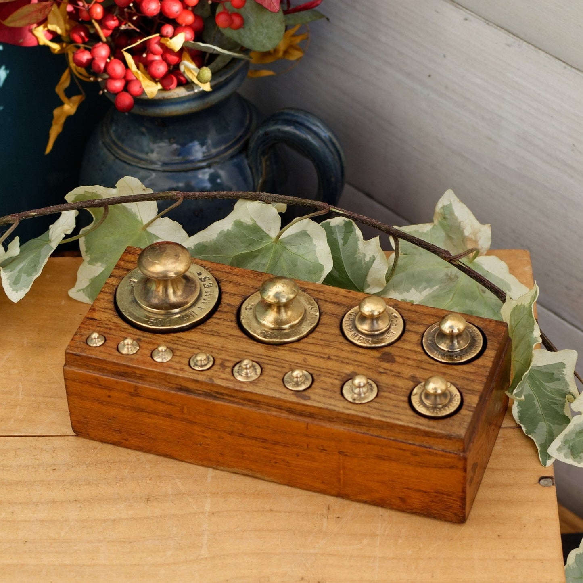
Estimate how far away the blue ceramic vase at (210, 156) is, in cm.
92.7
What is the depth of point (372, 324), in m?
0.79
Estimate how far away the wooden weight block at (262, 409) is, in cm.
78.6
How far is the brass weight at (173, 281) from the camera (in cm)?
80.3
